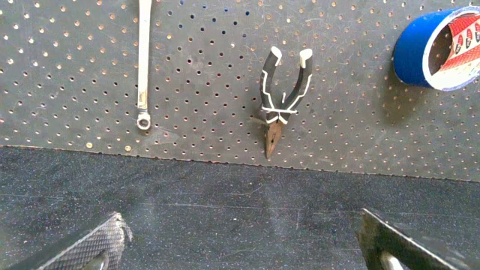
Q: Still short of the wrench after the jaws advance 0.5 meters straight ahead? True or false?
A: False
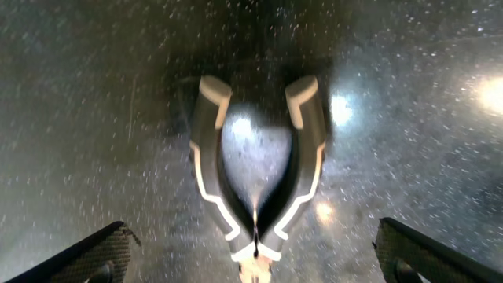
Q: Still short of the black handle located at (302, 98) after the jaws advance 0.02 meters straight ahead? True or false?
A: True
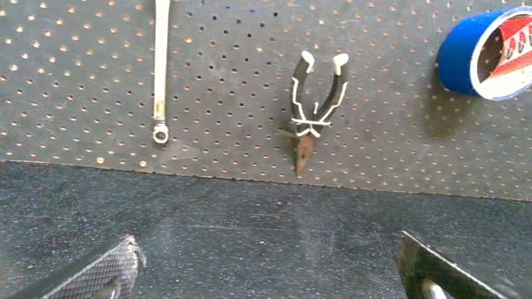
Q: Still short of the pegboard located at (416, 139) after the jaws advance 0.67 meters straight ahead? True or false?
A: False
